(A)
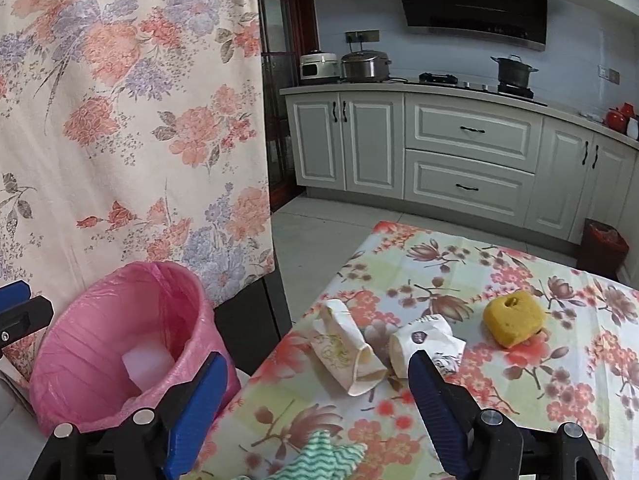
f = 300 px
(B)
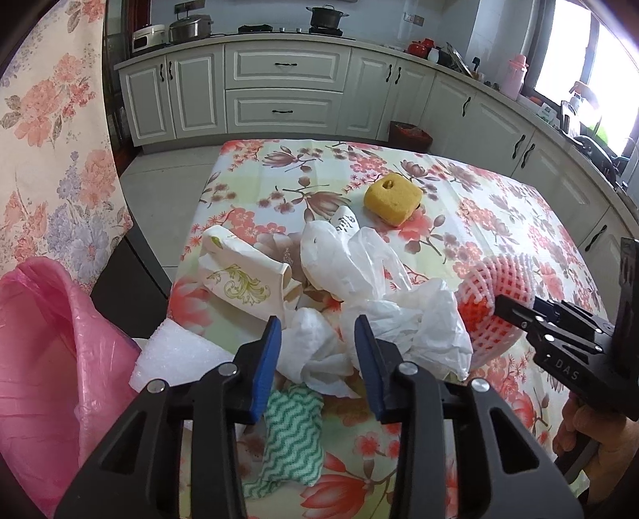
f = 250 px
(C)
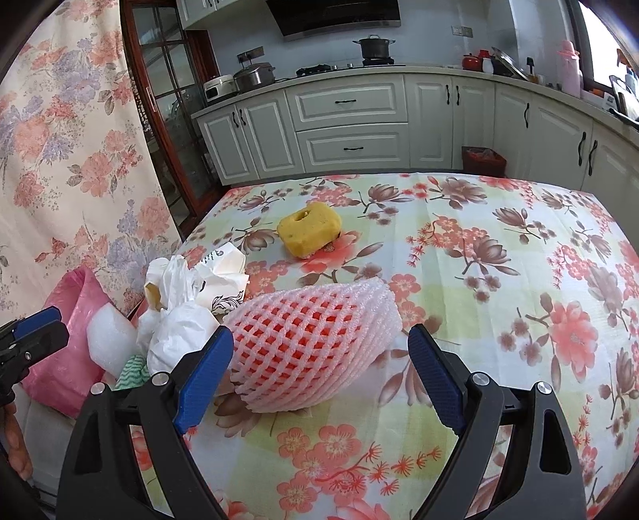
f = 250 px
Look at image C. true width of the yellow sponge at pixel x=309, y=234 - 3 inches
